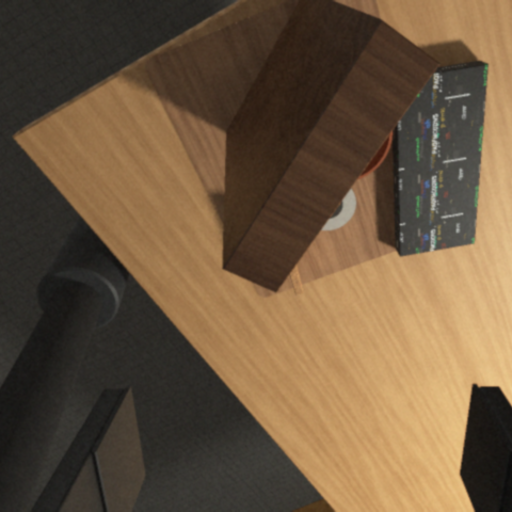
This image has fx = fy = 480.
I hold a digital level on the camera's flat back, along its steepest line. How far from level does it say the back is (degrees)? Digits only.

31

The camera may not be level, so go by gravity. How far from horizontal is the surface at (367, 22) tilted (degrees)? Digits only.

90

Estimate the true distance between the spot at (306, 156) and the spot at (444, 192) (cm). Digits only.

33.0

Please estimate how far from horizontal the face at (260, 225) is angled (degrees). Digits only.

0

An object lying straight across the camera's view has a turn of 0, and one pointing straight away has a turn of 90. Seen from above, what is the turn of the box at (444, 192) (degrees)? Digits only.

80

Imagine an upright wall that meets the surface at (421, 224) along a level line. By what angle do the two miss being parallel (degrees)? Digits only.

90

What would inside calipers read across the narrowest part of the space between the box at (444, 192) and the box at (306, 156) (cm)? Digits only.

7.7

